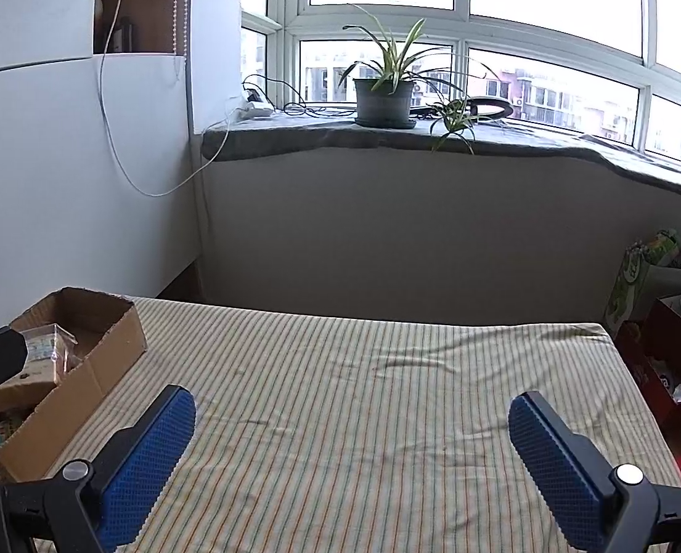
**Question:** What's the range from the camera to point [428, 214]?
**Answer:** 81.3 cm

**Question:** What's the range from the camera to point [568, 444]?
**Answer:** 7.2 cm

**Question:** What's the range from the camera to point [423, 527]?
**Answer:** 23.7 cm

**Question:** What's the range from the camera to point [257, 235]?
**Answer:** 91.3 cm

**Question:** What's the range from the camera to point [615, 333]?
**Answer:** 78.6 cm

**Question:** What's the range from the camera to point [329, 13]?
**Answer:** 125.7 cm

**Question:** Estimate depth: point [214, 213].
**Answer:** 91.0 cm

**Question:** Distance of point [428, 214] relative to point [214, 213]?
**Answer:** 51.8 cm

